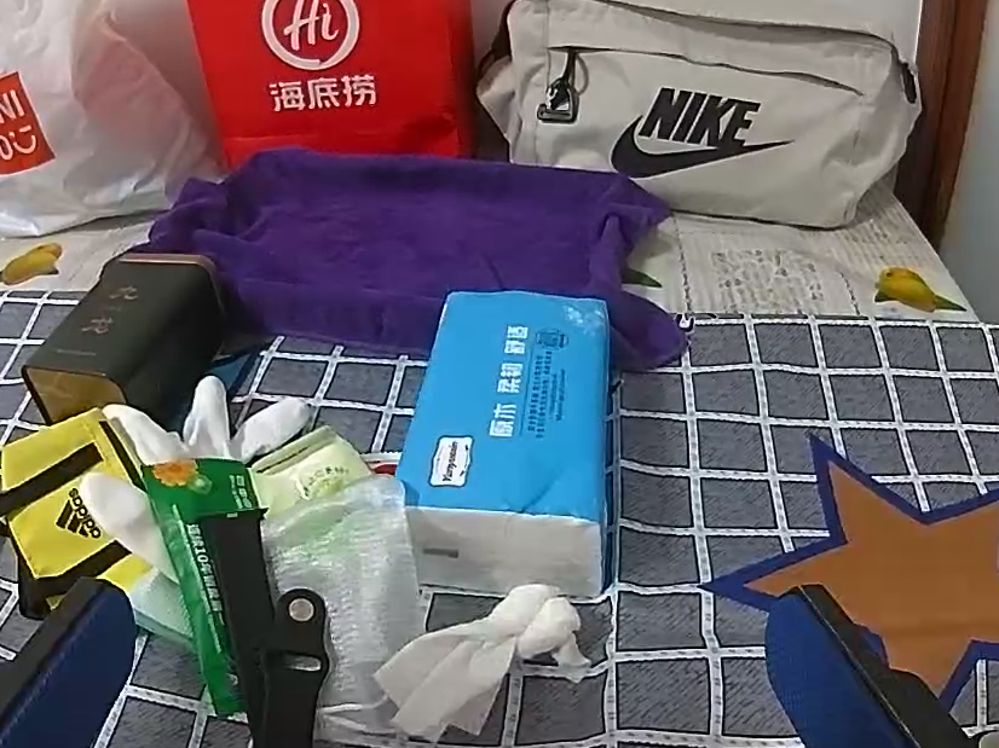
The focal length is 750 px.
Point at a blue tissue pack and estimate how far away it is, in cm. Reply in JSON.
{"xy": [506, 453], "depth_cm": 31.0}
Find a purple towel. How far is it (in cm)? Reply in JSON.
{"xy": [351, 251], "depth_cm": 55.4}
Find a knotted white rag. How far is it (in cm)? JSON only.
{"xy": [445, 677], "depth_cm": 26.8}
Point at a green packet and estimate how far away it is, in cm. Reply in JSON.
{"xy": [183, 491], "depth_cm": 32.7}
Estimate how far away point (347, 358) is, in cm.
46.0
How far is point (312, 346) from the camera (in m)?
0.47
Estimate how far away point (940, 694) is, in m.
0.24
